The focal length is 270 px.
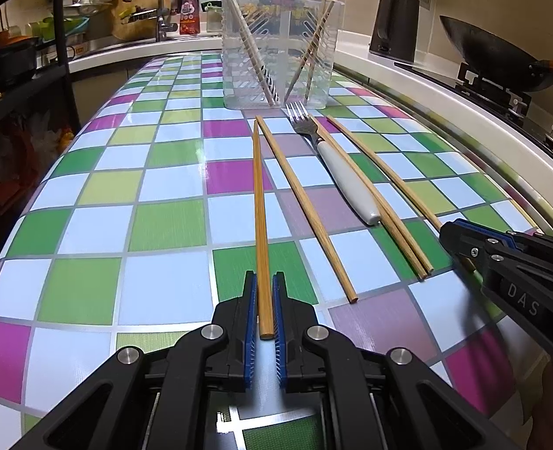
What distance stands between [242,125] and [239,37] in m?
0.114

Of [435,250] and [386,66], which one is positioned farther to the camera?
[386,66]

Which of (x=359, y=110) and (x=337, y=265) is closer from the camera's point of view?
(x=337, y=265)

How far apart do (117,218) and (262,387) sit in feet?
0.447

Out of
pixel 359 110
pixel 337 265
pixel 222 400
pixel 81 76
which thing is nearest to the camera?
pixel 222 400

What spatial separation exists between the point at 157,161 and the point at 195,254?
115 millimetres

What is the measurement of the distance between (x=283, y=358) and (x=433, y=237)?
147 millimetres

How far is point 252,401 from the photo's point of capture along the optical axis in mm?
91

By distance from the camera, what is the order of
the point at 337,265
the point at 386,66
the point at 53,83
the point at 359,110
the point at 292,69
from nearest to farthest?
1. the point at 337,265
2. the point at 292,69
3. the point at 359,110
4. the point at 386,66
5. the point at 53,83

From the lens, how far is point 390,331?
0.118 metres

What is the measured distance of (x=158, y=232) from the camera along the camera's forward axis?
153 millimetres

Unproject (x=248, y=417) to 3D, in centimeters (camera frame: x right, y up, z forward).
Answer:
(-1.0, -7.5, 8.5)

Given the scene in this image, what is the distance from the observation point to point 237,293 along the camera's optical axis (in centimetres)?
12.9

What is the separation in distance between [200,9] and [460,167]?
55.75 inches

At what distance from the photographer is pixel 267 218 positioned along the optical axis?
6.76 inches

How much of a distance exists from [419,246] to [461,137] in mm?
283

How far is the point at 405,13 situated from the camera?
1.820ft

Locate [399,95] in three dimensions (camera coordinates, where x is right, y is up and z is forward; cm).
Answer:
(23.5, 24.0, 42.7)

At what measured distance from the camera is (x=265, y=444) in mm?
77

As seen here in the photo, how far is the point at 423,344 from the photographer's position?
0.111 metres

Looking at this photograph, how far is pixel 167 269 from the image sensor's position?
13.4 cm

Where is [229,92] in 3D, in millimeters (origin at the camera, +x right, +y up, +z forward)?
(-58, 164, 304)

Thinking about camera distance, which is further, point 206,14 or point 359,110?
point 206,14
